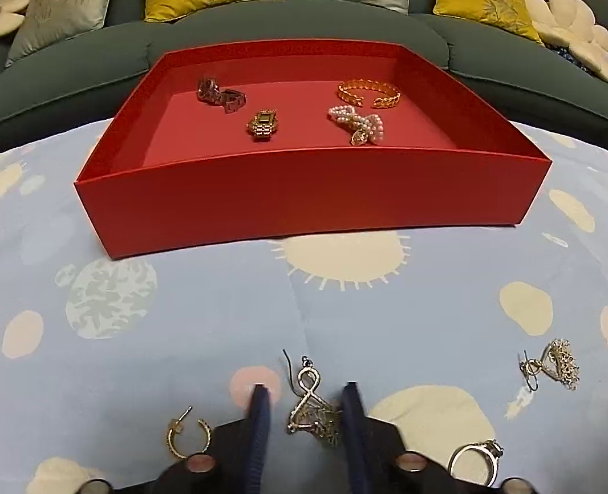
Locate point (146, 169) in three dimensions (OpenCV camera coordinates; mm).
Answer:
(-63, -34, 132)

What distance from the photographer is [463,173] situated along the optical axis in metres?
0.158

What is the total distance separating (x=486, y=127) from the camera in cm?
21.1

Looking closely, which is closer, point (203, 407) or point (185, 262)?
point (203, 407)

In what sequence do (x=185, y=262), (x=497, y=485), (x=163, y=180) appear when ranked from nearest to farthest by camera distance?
1. (x=497, y=485)
2. (x=163, y=180)
3. (x=185, y=262)

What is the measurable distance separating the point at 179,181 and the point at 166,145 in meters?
0.126

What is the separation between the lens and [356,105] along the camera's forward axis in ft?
0.977

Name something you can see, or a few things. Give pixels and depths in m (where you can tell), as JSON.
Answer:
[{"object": "gold bangle", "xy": [369, 93]}, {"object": "red tray", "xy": [312, 200], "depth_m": 0.160}, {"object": "silver ring", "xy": [474, 460]}, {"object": "gold watch", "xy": [262, 124], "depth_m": 0.243}, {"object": "silver dangle earring", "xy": [312, 405], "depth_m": 0.116}, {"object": "gold hoop", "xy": [187, 434]}]

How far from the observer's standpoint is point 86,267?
6.34 inches

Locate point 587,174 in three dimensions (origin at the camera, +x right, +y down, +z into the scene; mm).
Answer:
(281, -88, 266)

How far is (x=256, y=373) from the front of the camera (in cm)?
12.6

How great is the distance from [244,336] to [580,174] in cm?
33.8

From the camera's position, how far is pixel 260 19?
706 mm

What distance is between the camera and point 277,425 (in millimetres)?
112

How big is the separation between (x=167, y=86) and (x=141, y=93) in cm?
9.1

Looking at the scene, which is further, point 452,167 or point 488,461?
point 452,167

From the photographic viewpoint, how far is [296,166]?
14.5 cm

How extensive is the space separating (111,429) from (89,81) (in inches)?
32.90
